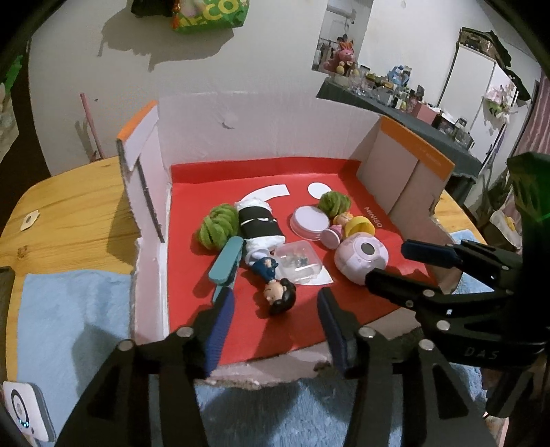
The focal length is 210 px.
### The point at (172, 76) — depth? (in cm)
74.6

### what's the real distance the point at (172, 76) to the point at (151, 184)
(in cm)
107.0

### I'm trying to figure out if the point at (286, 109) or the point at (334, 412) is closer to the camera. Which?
point at (334, 412)

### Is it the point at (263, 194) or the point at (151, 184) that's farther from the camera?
point at (263, 194)

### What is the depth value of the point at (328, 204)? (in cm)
21.3

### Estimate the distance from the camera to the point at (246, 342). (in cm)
13.1

